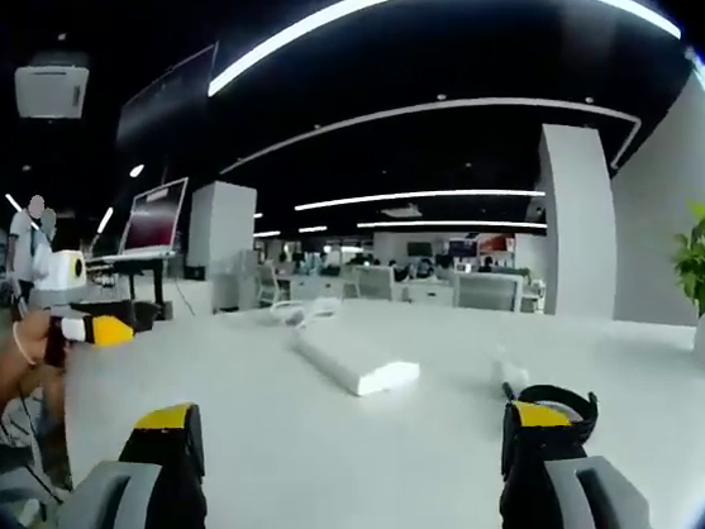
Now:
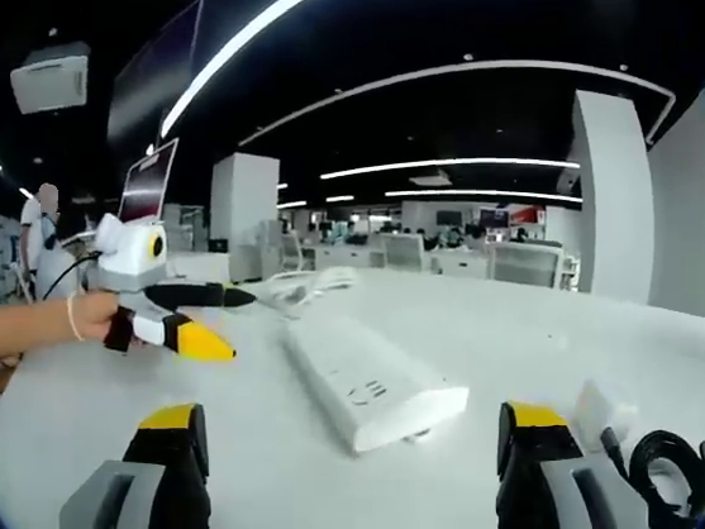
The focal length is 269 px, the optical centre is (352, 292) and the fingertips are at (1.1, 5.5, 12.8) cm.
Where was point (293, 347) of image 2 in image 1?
[305, 353]
